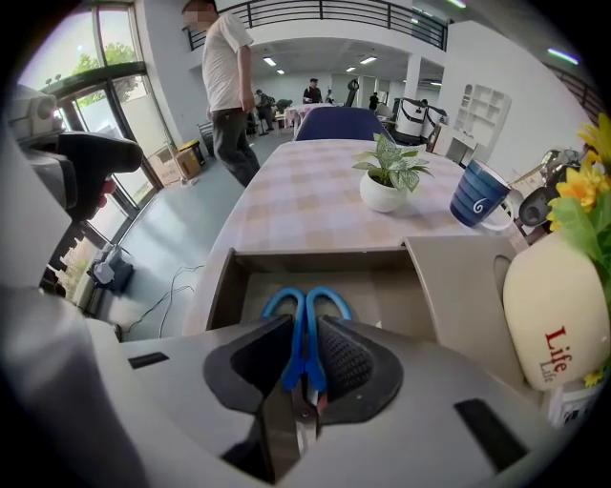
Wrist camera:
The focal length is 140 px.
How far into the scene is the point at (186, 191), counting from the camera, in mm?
1788 millimetres
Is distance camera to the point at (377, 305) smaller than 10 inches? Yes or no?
Yes
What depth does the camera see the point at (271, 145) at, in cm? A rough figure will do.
270 centimetres
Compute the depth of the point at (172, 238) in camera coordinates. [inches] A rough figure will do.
47 inches
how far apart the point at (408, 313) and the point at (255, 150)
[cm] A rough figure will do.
342 centimetres
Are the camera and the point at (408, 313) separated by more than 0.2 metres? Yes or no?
No
